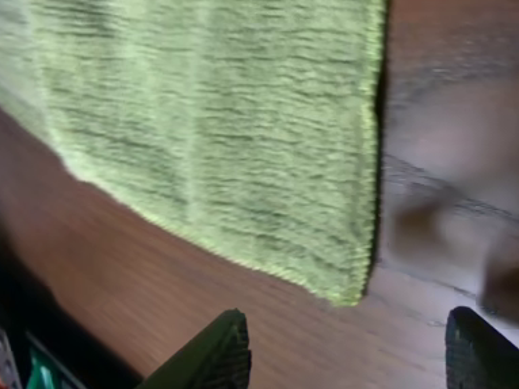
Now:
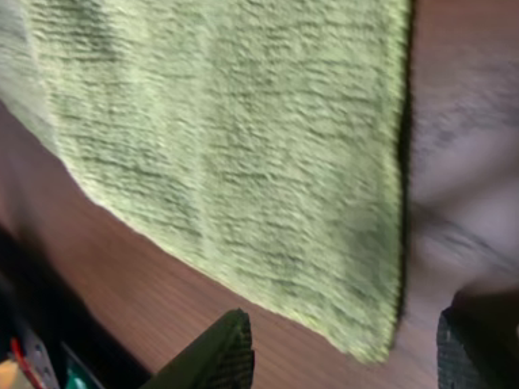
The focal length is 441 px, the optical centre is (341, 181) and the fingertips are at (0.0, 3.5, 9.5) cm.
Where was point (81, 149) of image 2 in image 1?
[70, 121]
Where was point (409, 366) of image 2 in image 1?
[381, 309]
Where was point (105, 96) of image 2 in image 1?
[97, 71]
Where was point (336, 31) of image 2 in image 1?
[325, 2]
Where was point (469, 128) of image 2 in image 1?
[438, 85]
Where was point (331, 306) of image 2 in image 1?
[311, 255]
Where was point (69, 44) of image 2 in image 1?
[66, 18]
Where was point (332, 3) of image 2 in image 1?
out of view
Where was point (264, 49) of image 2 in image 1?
[261, 18]
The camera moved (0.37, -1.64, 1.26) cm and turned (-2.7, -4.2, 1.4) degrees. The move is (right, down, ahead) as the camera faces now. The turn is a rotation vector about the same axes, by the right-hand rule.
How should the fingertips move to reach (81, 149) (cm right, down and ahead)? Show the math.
In image 1: (70, 121)
Lens distortion: small
With the camera's turn undone = (70, 121) rotated by (2.7, 4.2, -1.4) degrees = (109, 109)
Shift in y = 109 − 149 = -40 px
Pixels from centre = 109 − 181 = -72 px
Depth = (focal length × move down − pixels from centre × move ahead) / shift = (441 × (-1.64) − (-72) × 1.26) / (-40) = (-723.24 − (-90.72)) / (-40) = -632.52 / (-40) = 15.8 cm
Right of the camera = (x − centre x) × depth / focal length = (81 − 341) × 15.8 / 441 = -9.3 cm
Down from the camera = (y − centre y) × depth / focal length = (149 − 181) × 15.8 / 441 = -1.1 cm
From the fingertips = (right, down, depth) − fingertips = (-9.3, -1.1, 15.8) − (0.0, 3.5, 9.5) = (-9.3, -4.6, 6.3) cm
Between the fingers? no
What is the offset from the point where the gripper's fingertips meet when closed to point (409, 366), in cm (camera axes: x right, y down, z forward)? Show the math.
In image 1: (381, 309)
Lens distortion: small
With the camera's turn undone = (381, 309) rotated by (2.7, 4.2, -1.4) degrees = (416, 286)
Shift in y = 286 − 366 = -80 px
Pixels from centre = 286 − 181 = 105 px
Depth = (focal length × move down − pixels from centre × move ahead) / shift = (441 × (-1.64) − 105 × 1.26) / (-80) = (-723.24 − 132.3) / (-80) = -855.54 / (-80) = 10.7 cm
Right of the camera = (x − centre x) × depth / focal length = (409 − 341) × 10.7 / 441 = 1.6 cm
Down from the camera = (y − centre y) × depth / focal length = (366 − 181) × 10.7 / 441 = 4.5 cm
From the fingertips = (right, down, depth) − fingertips = (1.6, 4.5, 10.7) − (0.0, 3.5, 9.5) = (1.6, 1.0, 1.2) cm
Between the fingers? maybe
